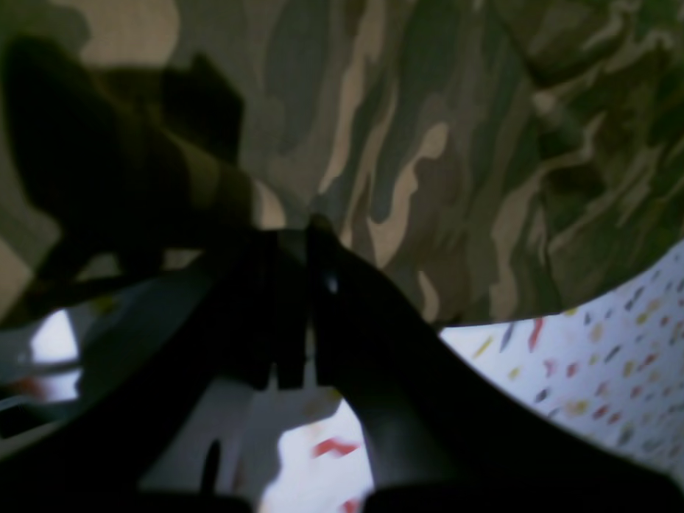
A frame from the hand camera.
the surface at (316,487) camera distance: 152mm
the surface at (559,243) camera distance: 195mm
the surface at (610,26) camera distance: 175mm
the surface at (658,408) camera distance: 310mm
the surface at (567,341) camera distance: 219mm
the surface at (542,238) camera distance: 189mm
